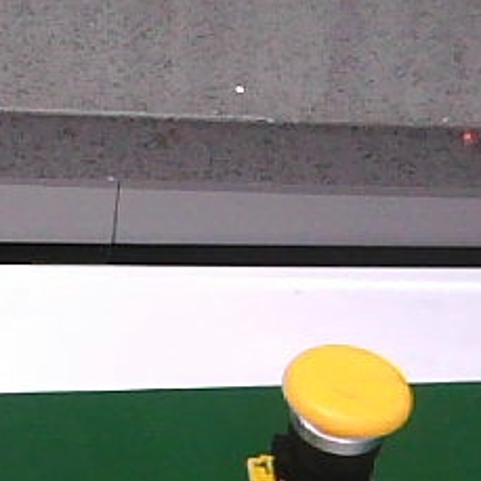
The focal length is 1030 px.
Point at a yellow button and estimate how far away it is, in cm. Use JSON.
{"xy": [345, 389], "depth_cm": 31.2}
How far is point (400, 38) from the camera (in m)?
0.638
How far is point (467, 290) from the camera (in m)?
0.598
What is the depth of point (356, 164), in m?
0.560
